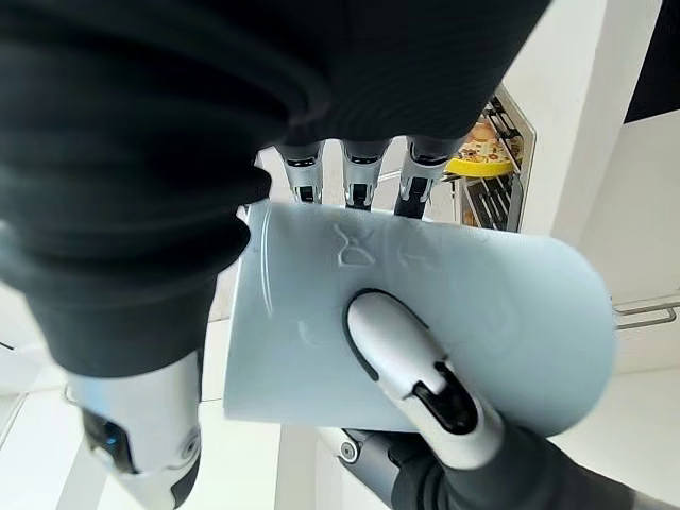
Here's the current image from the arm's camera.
The surface at (670, 288) is how far from the camera? Round it. Answer: 59 cm.
The surface at (26, 173) — depth? Round it. Answer: 4 cm.
Using depth, how far is the surface at (321, 409) from the surface at (273, 338)? Round it. Answer: 3 cm.
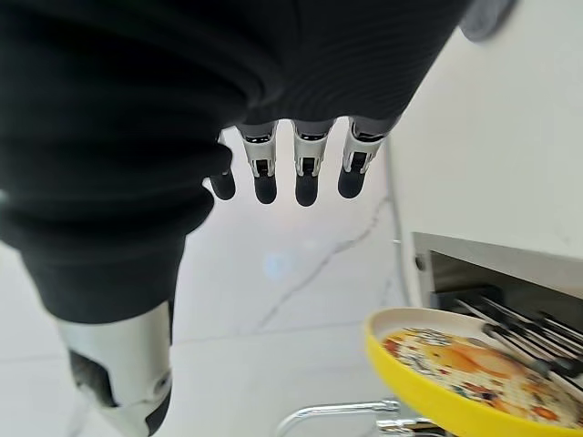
The surface at (230, 285) is how far from the camera? Round it. Answer: 66 cm.
The surface at (184, 325) — depth? Round it. Answer: 69 cm.
Using depth, how far is the surface at (315, 360) from the surface at (184, 325)? Round it. Answer: 32 cm.
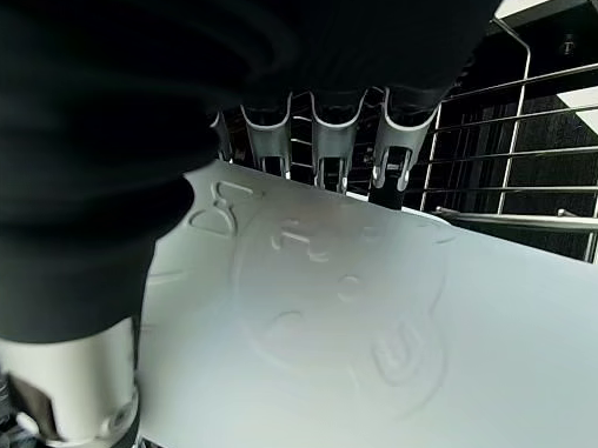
The surface at (100, 303) is how far from the camera? Round it. Answer: 7 cm.
The surface at (318, 409) — depth? Round it. Answer: 10 cm.
Using depth, how far is the surface at (100, 303) from the surface at (254, 348)? Round it. Answer: 5 cm.
